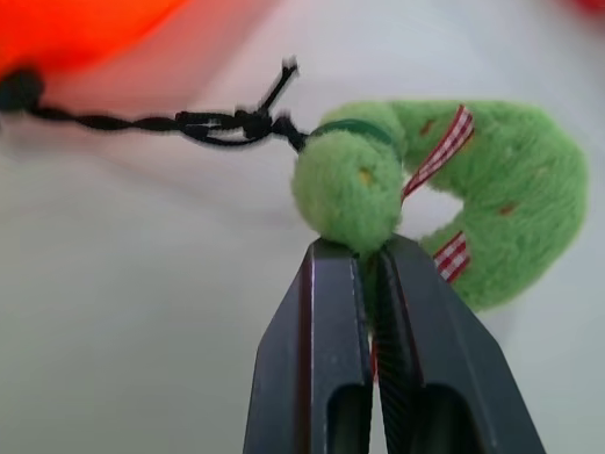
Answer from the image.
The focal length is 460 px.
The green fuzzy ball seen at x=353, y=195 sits 8.6 cm from the camera.
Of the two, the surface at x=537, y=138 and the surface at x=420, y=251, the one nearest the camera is the surface at x=420, y=251.
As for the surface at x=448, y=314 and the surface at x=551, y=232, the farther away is the surface at x=551, y=232.
